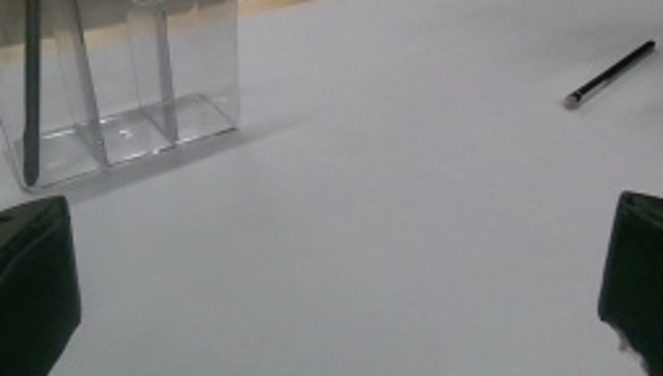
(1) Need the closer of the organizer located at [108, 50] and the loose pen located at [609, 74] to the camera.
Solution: organizer
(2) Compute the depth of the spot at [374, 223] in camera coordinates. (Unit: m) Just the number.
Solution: 0.276
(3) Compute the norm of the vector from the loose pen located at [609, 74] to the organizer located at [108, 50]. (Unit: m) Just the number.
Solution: 0.342
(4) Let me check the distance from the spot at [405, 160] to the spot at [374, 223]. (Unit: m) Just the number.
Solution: 0.060
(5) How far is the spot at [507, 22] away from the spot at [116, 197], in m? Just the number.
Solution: 0.384
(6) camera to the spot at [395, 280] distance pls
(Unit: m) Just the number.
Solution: 0.245
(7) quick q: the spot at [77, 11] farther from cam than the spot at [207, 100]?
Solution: No.
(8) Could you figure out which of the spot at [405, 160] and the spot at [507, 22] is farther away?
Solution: spot at [507, 22]
